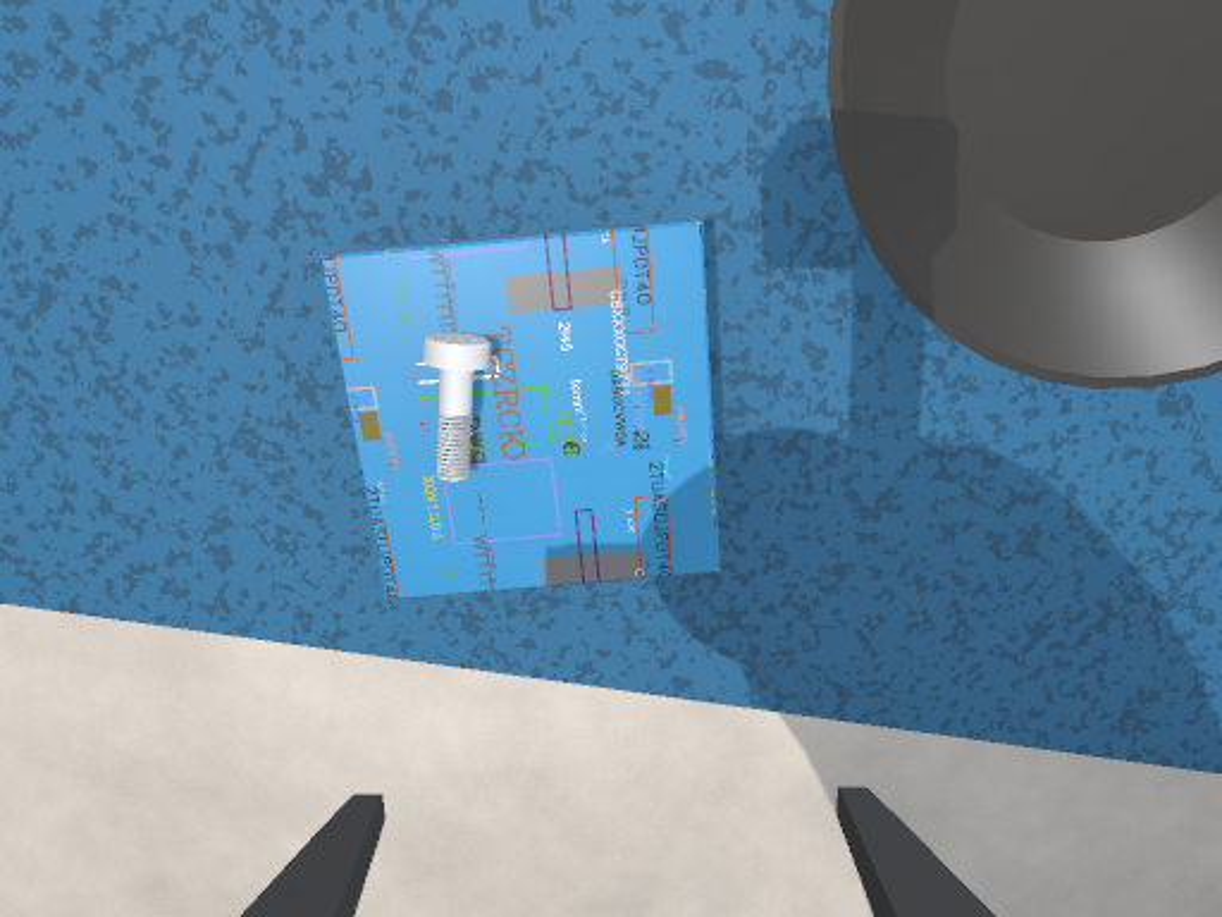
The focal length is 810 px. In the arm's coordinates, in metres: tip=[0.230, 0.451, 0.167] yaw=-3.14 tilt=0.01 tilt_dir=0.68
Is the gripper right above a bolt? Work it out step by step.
Bolt: pixel (454, 397)
Where the gripper would land: (606, 507)
Gap right in the image ≈ -0.036 m
Gap up in the image ≈ 0.032 m
Image right, in the arm's axes = (cos(yaw), sin(yaw)) = (cos(-3.14), sin(-3.14)) = (-1.000, -0.002)
Image up, in the arm's axes = (-sin(yaw), cos(yaw)) = (0.002, -1.000)
Move = gap right * image right + gap up * image up = -0.036 * (-1.000, -0.002) + 0.032 * (0.002, -1.000) = (0.036, -0.032) m
Goal = tip + move = (0.230, 0.451) + (0.036, -0.032) = (0.266, 0.419) m
Distance to move = sqrt(0.036^2 + (-0.032)^2) = 0.048 m
Lined up (within 0.02 m)? 0.048 >= 0.02, so no
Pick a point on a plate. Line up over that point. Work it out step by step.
Plate: pixel (1041, 175)
Where the gripper would land: (606, 507)
Gap right in the image ≈ 0.111 m
Gap up in the image ≈ 0.081 m
Image right, in the arm's axes = (cos(yaw), sin(yaw)) = (cos(-3.14), sin(-3.14)) = (-1.000, -0.002)
Image up, in the arm's axes = (-sin(yaw), cos(yaw)) = (0.002, -1.000)
Move = gap right * image right + gap up * image up = 0.111 * (-1.000, -0.002) + 0.081 * (0.002, -1.000) = (-0.111, -0.081) m
Goal = tip + move = (0.230, 0.451) + (-0.111, -0.081) = (0.119, 0.370) m
Distance to move = sqrt((-0.111)^2 + (-0.081)^2) = 0.137 m
Lined up already (within 0.02 m)? 0.137 >= 0.02, so no
